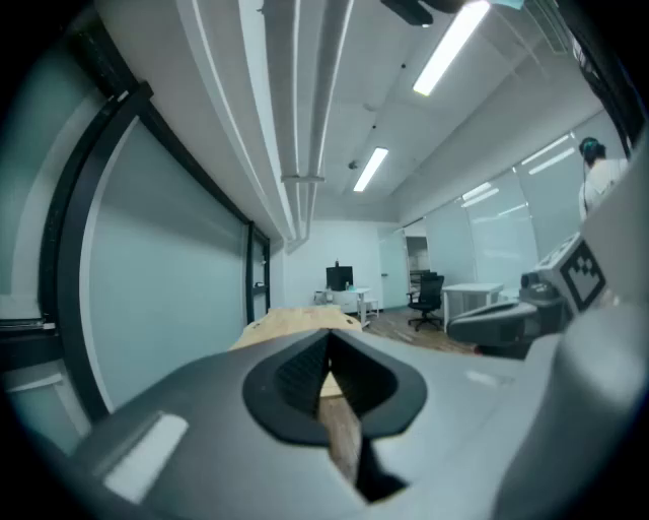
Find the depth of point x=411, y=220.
Around 3.762 metres.

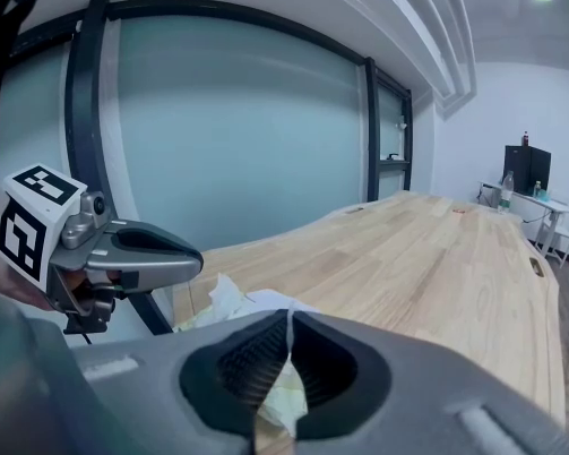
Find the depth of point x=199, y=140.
Around 0.654 metres.

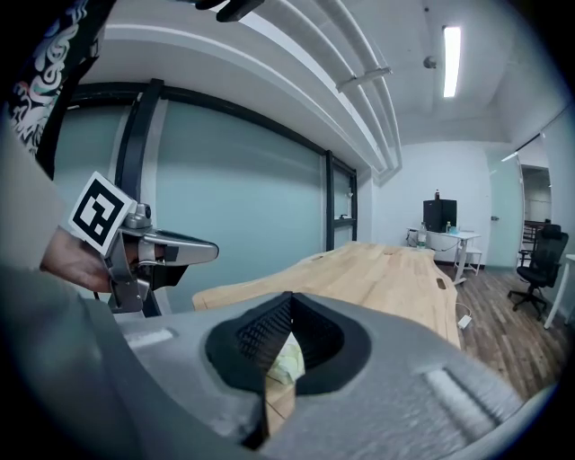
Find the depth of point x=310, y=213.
Around 1.419 metres.

